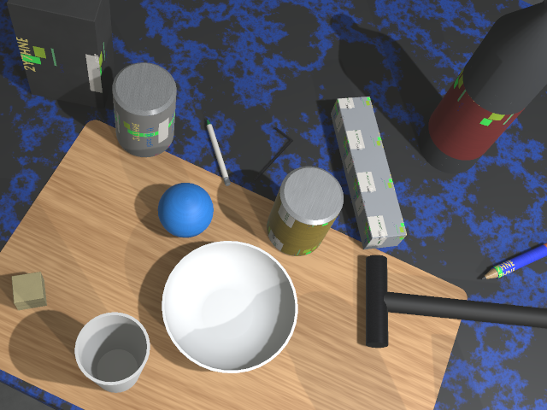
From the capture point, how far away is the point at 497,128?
2.818 feet

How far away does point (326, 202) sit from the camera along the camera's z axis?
0.79 m

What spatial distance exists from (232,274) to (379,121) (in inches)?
12.35

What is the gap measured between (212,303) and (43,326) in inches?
7.62

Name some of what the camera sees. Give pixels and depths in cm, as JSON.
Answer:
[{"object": "hammer", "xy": [432, 307], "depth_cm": 85.3}, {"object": "cup", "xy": [113, 351], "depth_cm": 79.1}]

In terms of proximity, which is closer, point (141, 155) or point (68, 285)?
point (68, 285)

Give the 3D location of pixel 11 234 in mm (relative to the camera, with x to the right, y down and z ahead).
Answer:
(-312, 35, 834)

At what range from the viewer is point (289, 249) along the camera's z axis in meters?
0.86

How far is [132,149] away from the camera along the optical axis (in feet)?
2.89

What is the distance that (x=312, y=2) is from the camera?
41.50 inches

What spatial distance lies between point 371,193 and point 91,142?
0.36 metres

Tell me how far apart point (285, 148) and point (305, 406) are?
1.102 ft

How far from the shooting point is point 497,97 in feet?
2.63

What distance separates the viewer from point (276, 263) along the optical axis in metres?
0.83

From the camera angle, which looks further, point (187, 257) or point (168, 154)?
point (168, 154)

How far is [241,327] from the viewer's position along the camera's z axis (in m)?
0.83

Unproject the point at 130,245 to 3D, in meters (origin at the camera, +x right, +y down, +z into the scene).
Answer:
(-0.174, 0.049, 0.850)
